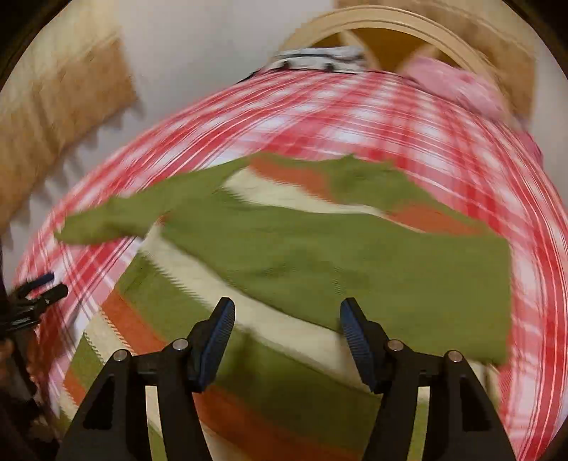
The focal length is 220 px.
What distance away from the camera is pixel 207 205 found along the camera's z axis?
0.235 m

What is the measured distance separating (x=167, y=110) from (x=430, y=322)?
1.882m

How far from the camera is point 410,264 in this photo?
0.172 meters

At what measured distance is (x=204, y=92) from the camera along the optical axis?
1461 millimetres

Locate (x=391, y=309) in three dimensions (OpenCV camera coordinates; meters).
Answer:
(0.083, 0.051, 0.150)

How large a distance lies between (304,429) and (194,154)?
0.435 meters

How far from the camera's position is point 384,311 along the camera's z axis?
0.150 meters

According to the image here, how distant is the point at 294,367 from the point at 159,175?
382mm

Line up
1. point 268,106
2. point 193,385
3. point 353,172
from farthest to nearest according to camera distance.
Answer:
point 268,106 > point 353,172 > point 193,385

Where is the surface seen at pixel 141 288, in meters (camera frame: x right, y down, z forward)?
(-0.150, 0.047, 0.189)

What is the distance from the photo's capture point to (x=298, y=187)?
256mm

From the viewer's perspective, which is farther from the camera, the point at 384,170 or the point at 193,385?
the point at 384,170

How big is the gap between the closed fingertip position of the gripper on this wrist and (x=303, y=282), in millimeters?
40

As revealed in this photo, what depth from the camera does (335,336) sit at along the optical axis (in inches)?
5.49

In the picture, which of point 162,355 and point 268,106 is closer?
point 162,355

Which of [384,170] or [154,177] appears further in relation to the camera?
[154,177]

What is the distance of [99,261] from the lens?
0.746 feet

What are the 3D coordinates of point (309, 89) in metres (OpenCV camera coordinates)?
(0.084, -0.548, 0.629)

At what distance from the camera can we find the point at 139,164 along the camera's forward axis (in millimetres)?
396

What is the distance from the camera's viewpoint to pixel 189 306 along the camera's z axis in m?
0.174

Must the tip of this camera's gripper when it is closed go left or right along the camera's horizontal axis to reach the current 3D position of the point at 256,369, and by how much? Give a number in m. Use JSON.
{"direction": "left", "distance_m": 0.022}

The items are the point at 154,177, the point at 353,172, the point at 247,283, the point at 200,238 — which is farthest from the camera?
the point at 154,177

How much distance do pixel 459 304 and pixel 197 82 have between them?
2051 millimetres

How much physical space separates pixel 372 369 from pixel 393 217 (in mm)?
187

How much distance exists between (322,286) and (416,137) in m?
0.405

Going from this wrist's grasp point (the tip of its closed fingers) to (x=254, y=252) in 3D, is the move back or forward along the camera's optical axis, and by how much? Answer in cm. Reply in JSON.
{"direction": "forward", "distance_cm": 6.5}

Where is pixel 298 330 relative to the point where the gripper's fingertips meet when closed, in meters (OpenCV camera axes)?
(0.008, 0.025, 0.017)
